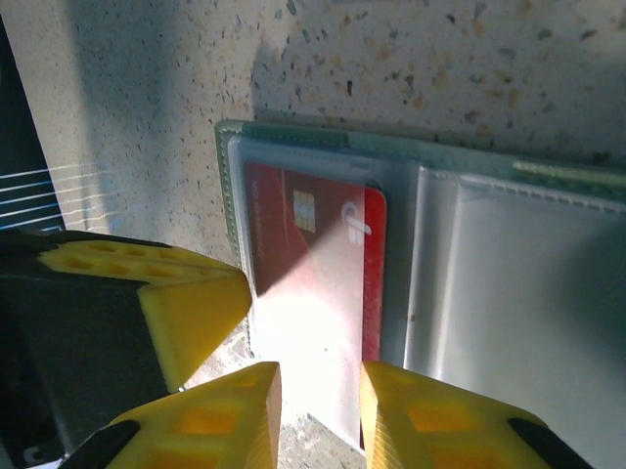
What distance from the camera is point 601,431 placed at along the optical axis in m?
0.07

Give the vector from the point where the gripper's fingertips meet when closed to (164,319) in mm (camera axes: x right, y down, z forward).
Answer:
(-44, -12, 14)

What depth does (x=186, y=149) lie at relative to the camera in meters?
0.18

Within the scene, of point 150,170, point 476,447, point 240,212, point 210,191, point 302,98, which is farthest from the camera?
point 150,170

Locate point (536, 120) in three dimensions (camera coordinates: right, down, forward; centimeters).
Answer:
(3.9, -2.1, 6.7)

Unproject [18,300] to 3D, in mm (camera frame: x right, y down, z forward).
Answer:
(-76, 16, 97)

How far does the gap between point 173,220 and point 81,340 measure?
12.0 cm

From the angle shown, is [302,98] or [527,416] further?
[302,98]

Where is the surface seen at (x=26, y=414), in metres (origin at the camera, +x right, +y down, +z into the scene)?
(-0.085, 0.052, 0.112)

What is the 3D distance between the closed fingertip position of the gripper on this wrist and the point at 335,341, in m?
0.02

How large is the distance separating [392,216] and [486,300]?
2.6 cm

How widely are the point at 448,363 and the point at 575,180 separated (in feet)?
0.16

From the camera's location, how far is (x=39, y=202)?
576 mm

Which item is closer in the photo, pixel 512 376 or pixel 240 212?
pixel 512 376

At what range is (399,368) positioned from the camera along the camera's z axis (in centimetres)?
8.3

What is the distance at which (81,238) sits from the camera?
5.57 inches

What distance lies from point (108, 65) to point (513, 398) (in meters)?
0.26

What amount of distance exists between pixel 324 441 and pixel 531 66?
154 millimetres

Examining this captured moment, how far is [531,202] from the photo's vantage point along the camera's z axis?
6.6 cm

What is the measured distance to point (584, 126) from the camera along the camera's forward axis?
2.46 inches

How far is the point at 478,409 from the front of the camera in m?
0.07

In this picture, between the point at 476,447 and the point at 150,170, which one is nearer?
the point at 476,447

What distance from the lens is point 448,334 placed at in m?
0.09

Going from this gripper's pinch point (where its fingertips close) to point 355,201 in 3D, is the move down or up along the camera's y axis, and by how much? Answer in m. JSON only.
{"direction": "up", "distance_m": 0.043}

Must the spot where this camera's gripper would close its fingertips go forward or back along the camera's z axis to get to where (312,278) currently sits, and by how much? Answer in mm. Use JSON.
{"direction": "forward", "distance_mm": 19}

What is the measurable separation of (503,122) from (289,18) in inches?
2.61

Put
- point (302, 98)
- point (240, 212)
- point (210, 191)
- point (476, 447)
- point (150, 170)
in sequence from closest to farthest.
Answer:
1. point (476, 447)
2. point (302, 98)
3. point (240, 212)
4. point (210, 191)
5. point (150, 170)
